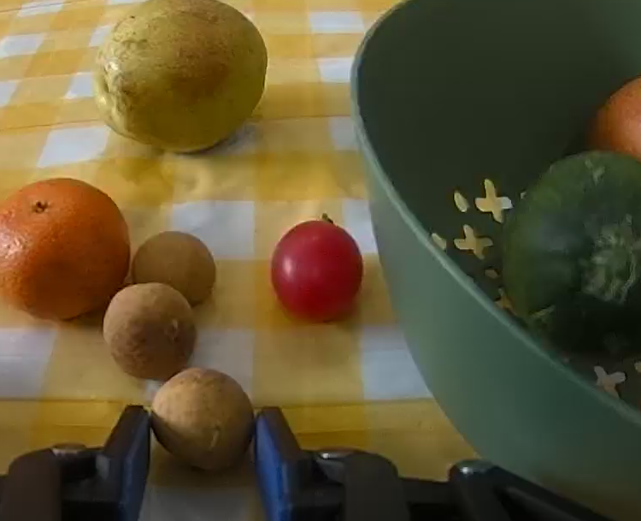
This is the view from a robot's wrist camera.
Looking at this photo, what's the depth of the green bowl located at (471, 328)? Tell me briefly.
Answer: Around 105 millimeters.
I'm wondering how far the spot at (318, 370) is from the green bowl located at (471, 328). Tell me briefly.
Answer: 86 millimeters
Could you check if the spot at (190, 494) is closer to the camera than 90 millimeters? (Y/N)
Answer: N
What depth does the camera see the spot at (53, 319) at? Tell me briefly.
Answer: Close to 184 millimeters.
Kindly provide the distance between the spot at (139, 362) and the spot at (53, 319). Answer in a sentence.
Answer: They're about 38 millimeters apart.
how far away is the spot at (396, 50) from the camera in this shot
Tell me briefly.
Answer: Close to 170 millimeters.
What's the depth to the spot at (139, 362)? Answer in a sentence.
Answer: Its depth is about 167 millimeters.
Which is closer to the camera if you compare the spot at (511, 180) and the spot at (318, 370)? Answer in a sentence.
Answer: The spot at (318, 370) sits closer.
